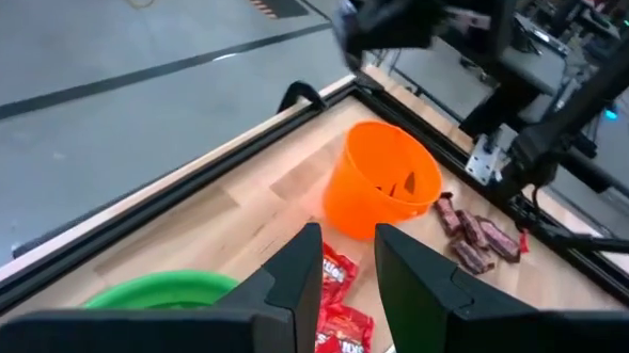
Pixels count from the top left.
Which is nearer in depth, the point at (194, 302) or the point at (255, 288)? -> The nearer to the camera, of the point at (194, 302) and the point at (255, 288), is the point at (255, 288).
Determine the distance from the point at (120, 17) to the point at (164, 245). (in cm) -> A straight line from the point at (120, 17) to the point at (164, 245) would be 216.1 cm long.
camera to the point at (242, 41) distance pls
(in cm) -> The camera sees the point at (242, 41) at a depth of 235.8 cm.
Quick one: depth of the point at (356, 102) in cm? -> Looking through the camera, the point at (356, 102) is about 72.4 cm away.
